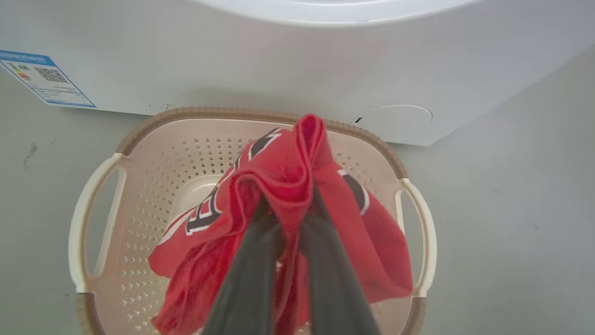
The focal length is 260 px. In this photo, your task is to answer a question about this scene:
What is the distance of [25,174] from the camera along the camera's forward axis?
0.357 metres

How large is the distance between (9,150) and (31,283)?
7.84 inches

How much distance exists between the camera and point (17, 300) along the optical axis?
310 millimetres

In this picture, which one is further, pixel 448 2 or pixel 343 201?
pixel 448 2

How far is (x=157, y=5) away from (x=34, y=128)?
1.106ft

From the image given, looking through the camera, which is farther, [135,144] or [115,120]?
[115,120]

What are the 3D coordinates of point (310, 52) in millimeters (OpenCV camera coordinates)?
(13, -114, 256)

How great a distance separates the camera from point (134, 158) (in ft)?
0.846

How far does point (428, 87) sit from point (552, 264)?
0.452 meters

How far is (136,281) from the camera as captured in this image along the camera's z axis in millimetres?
278

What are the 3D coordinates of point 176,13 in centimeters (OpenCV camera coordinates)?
(-10.4, -13.2, 21.7)

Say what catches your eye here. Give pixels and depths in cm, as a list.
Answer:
- small blue label (39, 77): 30.3 cm
- cream-white basket (225, 112): 27.9 cm

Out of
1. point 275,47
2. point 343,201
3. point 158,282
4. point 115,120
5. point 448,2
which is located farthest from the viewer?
point 115,120

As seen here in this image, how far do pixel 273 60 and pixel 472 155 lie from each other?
458 millimetres

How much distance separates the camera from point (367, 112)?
357 mm

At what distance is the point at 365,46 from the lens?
0.809ft

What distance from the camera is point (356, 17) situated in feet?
0.730

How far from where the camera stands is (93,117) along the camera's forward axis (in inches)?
15.52
